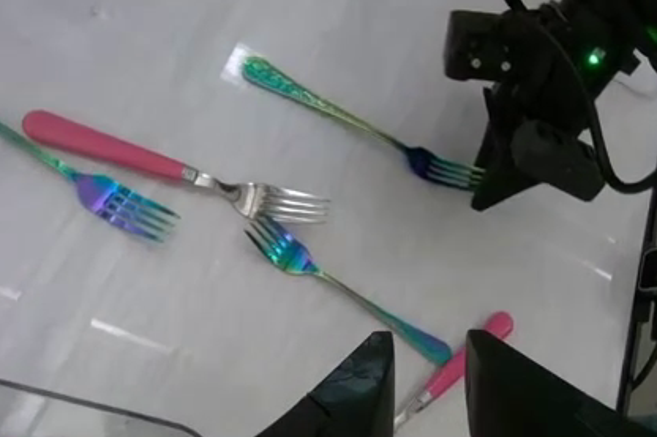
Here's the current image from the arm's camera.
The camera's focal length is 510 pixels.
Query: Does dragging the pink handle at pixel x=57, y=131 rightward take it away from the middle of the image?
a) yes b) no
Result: b
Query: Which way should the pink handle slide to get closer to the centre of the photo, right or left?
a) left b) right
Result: b
